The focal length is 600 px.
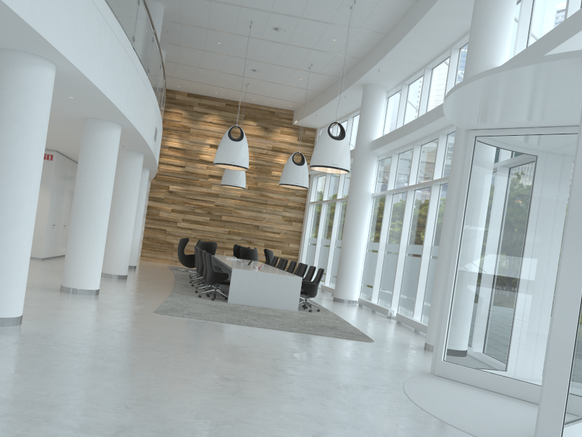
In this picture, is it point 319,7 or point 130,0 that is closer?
point 130,0

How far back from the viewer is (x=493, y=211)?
290 inches

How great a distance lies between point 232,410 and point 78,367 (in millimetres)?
1611

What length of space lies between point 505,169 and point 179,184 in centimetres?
1751

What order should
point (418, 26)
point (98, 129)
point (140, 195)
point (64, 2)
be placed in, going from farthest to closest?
1. point (140, 195)
2. point (418, 26)
3. point (98, 129)
4. point (64, 2)

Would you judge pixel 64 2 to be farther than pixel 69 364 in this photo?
Yes

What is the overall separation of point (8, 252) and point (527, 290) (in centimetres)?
593

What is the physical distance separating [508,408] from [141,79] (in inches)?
321

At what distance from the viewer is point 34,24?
5.88 m

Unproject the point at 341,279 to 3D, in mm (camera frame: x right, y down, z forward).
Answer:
(1412, 1723, 16806)

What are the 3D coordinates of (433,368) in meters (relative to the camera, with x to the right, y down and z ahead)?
(1.81, 1.92, 7.62)

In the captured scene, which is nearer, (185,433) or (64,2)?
(185,433)

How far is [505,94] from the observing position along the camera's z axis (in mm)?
6011

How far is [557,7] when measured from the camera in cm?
917

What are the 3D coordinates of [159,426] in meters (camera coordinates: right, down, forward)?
(-0.91, 1.44, 4.08)

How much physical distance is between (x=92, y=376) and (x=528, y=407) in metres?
4.51

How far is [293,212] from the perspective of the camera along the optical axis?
24.1 metres

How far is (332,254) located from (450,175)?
11.1 metres

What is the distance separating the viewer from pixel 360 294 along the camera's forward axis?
57.9 feet

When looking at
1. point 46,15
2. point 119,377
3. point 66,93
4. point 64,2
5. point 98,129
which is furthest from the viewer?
point 98,129

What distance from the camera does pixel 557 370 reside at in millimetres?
4565

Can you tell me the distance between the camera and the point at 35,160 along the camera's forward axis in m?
6.92

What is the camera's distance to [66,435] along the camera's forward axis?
12.0ft
